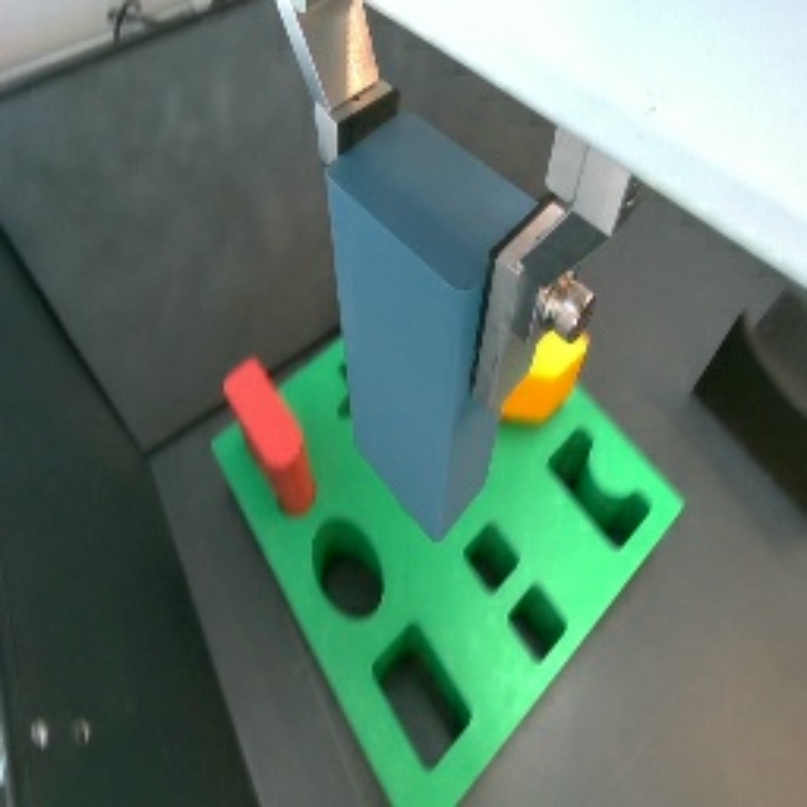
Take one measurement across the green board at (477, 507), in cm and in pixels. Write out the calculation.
Physical span ≈ 23.1 cm
Opposite edges: (309, 640), (601, 410)
Apparent span = √((601 - 309)² + (640 - 410)²) = 372 px
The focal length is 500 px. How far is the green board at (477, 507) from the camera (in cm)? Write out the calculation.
Depth = focal length · physical span / apparent span = 500 · 23.1 / 372 = 31.0 cm
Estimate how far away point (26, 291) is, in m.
0.345
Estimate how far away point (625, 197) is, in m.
0.094
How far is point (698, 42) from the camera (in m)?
0.061
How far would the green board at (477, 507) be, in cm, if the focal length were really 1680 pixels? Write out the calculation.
Depth = focal length · physical span / apparent span = 1680 · 23.1 / 372 = 104.3 cm
